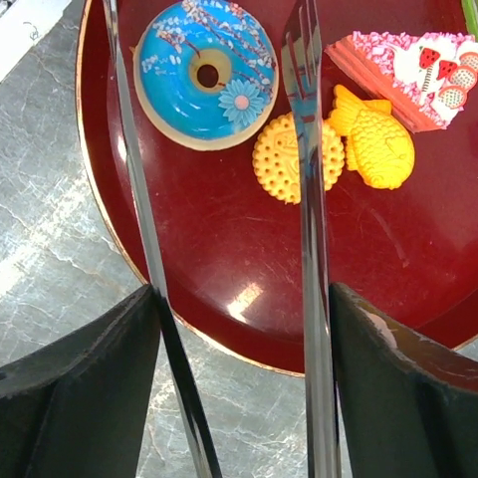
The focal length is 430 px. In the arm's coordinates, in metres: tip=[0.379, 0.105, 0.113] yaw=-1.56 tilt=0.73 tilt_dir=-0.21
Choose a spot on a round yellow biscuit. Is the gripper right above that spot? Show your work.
Round yellow biscuit: at (275, 148)
Going straight down, the gripper lands at: (211, 244)
Error right in the picture: about 0.033 m
Error up in the picture: about 0.053 m
Picture right, in the arm's axes = (cos(yaw), sin(yaw)) = (cos(-1.56), sin(-1.56)) = (0.011, -1.000)
Picture up, in the arm's axes = (-sin(yaw), cos(yaw)) = (1.000, 0.011)
Move = error right * picture right + error up * picture up = 0.033 * (0.011, -1.000) + 0.053 * (1.000, 0.011) = (0.053, -0.032) m
Goal = tip + move = (0.379, 0.105) + (0.053, -0.032) = (0.432, 0.073) m
Length of the move = sqrt(0.053^2 + (-0.032)^2) = 0.062 m
Lined up (within 0.02 m)? 0.062 >= 0.02, so no
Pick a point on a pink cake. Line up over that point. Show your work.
Pink cake: at (413, 70)
Going straight down, the gripper lands at: (211, 244)
Error right in the picture: about 0.096 m
Error up in the picture: about 0.089 m
Picture right, in the arm's axes = (cos(yaw), sin(yaw)) = (cos(-1.56), sin(-1.56)) = (0.011, -1.000)
Picture up, in the arm's axes = (-sin(yaw), cos(yaw)) = (1.000, 0.011)
Move = error right * picture right + error up * picture up = 0.096 * (0.011, -1.000) + 0.089 * (1.000, 0.011) = (0.090, -0.095) m
Goal = tip + move = (0.379, 0.105) + (0.090, -0.095) = (0.469, 0.010) m
Length of the move = sqrt(0.090^2 + (-0.095)^2) = 0.131 m
Lined up before the move (within 0.02 m)? 0.131 >= 0.02, so no
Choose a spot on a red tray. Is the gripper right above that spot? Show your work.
Red tray: at (448, 244)
Going straight down, the gripper lands at: (211, 244)
Error right in the picture: about 0.151 m
Error up in the picture: about -0.007 m
Picture right, in the arm's axes = (cos(yaw), sin(yaw)) = (cos(-1.56), sin(-1.56)) = (0.011, -1.000)
Picture up, in the arm's axes = (-sin(yaw), cos(yaw)) = (1.000, 0.011)
Move = error right * picture right + error up * picture up = 0.151 * (0.011, -1.000) + (-0.007) * (1.000, 0.011) = (-0.005, -0.151) m
Goal = tip + move = (0.379, 0.105) + (-0.005, -0.151) = (0.374, -0.046) m
Length of the move = sqrt((-0.005)^2 + (-0.151)^2) = 0.151 m
Lined up (within 0.02 m)? 0.151 >= 0.02, so no
